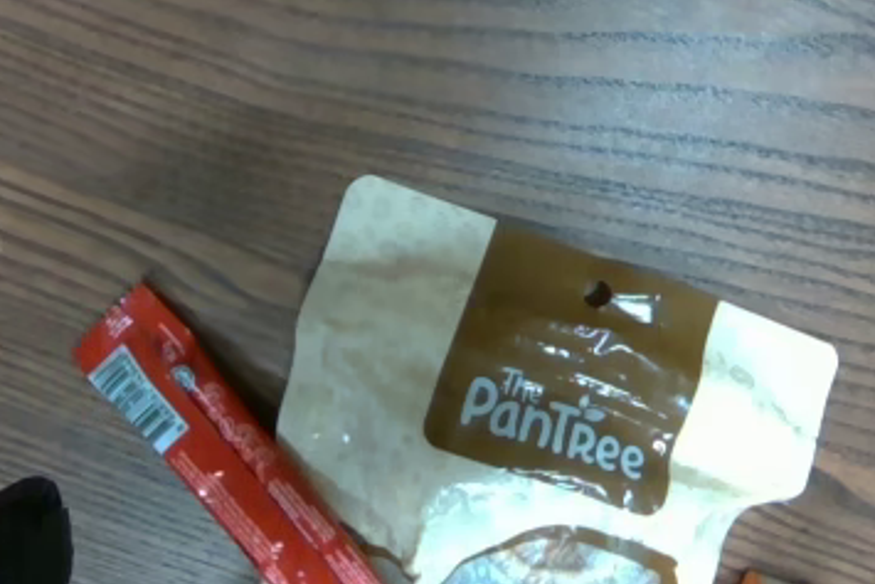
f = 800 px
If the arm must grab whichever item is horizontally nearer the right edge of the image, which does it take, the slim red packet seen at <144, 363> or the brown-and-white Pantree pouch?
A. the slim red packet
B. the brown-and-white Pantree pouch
B
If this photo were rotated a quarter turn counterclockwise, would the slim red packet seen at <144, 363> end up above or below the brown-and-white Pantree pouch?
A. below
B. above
A
